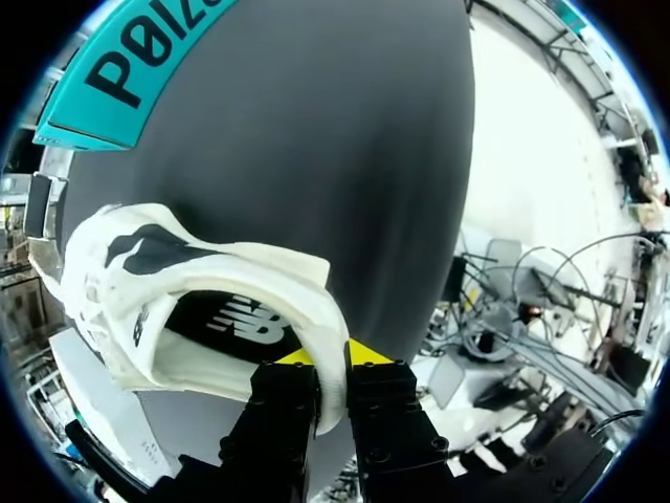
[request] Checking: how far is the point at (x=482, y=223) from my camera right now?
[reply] 89.5 cm.
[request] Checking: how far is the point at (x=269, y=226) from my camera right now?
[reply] 18.4 cm.
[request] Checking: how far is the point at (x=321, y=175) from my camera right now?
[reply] 18.0 cm.
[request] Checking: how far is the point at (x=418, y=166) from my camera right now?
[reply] 17.9 cm.
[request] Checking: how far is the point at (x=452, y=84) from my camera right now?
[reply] 16.8 cm.
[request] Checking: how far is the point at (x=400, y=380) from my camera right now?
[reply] 7.3 cm.
